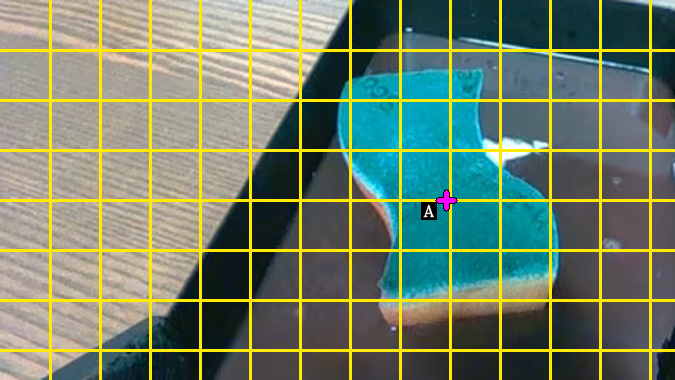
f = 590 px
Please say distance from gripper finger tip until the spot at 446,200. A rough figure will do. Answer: Approximately 14 centimetres.
